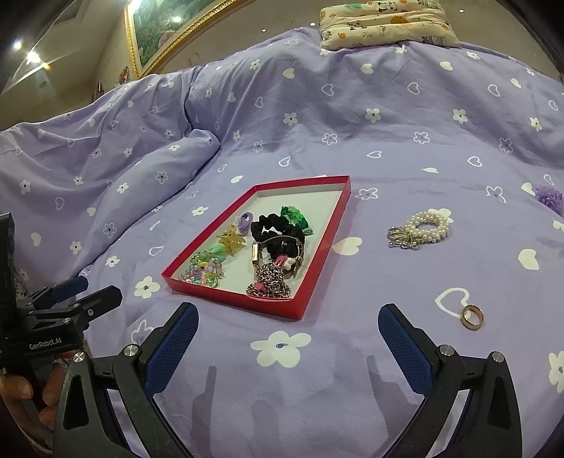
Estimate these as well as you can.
- Out of pixel (190, 106) and pixel (120, 144), which one is the farther away?
= pixel (190, 106)
- how about pixel (164, 151), is it farther than 90 cm from the camera
(Y/N)
= N.
- Tell me the distance from the viewpoint to pixel (422, 212). Answer in cm. Just the number.
= 24.8
